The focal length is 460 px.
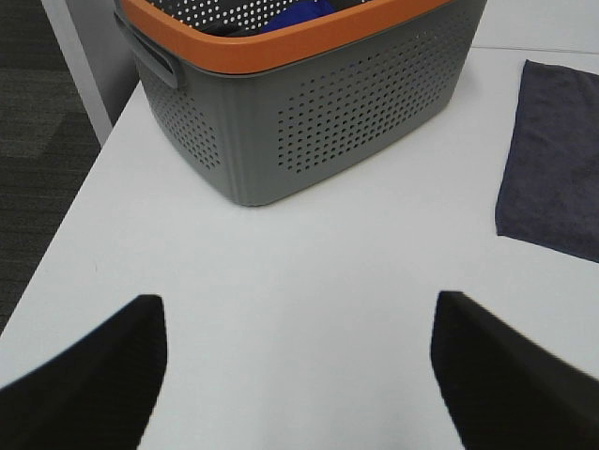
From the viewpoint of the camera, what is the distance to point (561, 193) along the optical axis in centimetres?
49.5

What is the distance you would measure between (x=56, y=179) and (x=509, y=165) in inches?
53.06

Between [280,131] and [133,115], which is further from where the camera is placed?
[133,115]

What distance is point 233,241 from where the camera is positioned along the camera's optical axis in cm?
45.2

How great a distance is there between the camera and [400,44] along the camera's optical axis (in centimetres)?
41.7

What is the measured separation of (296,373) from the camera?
1.216 feet

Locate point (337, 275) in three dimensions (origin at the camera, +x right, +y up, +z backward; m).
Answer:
(0.035, -0.046, -0.428)

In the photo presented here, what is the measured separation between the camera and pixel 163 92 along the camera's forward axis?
1.465ft

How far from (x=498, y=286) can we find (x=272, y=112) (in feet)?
0.83

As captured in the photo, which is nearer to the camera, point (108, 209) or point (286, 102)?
point (286, 102)

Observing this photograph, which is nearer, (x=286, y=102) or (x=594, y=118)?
(x=286, y=102)

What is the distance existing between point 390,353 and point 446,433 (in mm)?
68

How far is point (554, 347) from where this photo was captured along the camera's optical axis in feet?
1.27

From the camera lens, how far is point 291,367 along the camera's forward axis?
374 mm

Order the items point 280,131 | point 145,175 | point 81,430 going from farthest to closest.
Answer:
point 145,175, point 280,131, point 81,430

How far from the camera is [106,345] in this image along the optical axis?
0.297 feet

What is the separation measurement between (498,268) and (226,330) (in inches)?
9.97

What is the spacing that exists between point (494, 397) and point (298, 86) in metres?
0.32

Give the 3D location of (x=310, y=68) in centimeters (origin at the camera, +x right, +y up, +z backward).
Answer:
(0.9, 12.5, -36.6)

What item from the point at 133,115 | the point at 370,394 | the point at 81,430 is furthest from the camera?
the point at 133,115

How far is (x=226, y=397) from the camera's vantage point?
1.178 feet

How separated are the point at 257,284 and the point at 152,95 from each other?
0.24m

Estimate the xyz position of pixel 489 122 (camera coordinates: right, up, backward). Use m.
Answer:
(0.235, 0.127, -0.572)
